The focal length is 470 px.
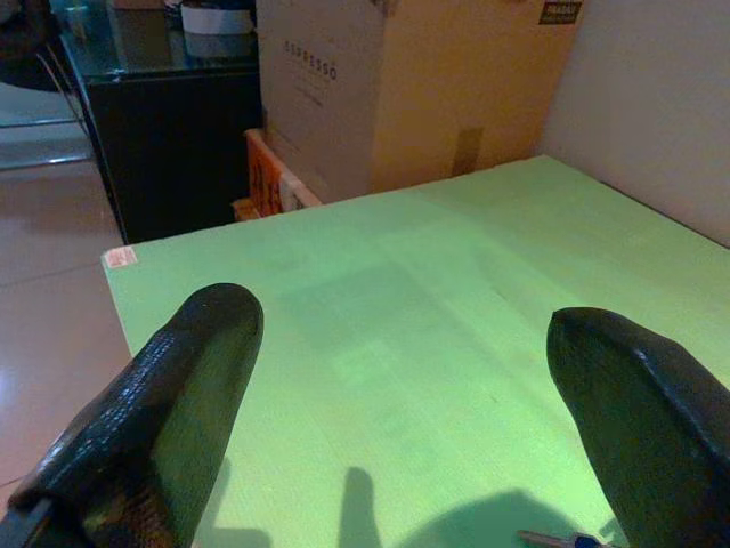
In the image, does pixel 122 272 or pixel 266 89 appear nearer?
pixel 122 272

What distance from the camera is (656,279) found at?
1.533ft

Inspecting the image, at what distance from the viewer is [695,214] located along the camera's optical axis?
57.2 cm

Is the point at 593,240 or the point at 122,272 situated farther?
the point at 593,240

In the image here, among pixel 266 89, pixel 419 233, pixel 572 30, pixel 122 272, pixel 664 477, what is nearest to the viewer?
pixel 664 477

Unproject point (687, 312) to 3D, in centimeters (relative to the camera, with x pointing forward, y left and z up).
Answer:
(42.7, -29.6, -3.5)

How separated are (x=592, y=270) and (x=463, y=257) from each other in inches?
5.28

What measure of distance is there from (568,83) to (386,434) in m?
0.59

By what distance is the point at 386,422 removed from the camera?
290 millimetres

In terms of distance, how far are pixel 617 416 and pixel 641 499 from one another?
1.3 centimetres

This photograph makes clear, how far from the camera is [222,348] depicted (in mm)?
78

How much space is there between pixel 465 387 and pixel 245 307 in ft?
0.85

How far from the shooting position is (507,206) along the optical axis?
1.810 feet

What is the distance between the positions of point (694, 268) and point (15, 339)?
1.17 metres

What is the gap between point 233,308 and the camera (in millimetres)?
86

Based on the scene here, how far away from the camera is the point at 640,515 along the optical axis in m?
0.07

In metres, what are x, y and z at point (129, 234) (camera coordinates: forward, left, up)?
(0.851, 0.443, 0.073)

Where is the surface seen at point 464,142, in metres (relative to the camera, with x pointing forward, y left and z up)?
(0.614, -0.128, 0.175)

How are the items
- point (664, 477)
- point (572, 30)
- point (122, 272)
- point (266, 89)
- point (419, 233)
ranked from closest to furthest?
1. point (664, 477)
2. point (122, 272)
3. point (419, 233)
4. point (572, 30)
5. point (266, 89)

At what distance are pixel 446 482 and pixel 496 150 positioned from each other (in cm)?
51.6

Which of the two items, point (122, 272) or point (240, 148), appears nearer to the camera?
point (122, 272)

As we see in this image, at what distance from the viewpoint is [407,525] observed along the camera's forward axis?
0.795 ft

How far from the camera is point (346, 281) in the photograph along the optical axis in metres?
0.40
